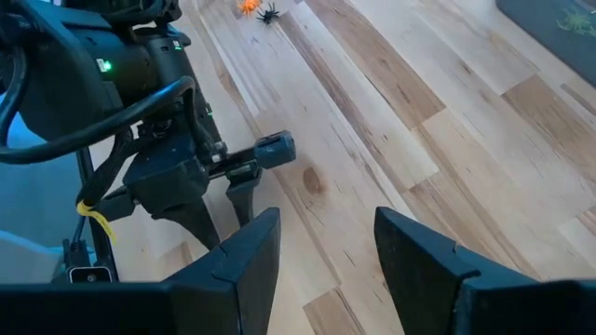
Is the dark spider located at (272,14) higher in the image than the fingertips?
yes

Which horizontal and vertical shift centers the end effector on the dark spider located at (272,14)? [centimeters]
5.3 cm left and 10.6 cm up

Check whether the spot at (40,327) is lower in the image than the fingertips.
yes

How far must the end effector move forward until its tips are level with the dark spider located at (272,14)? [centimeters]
about 35.1 cm

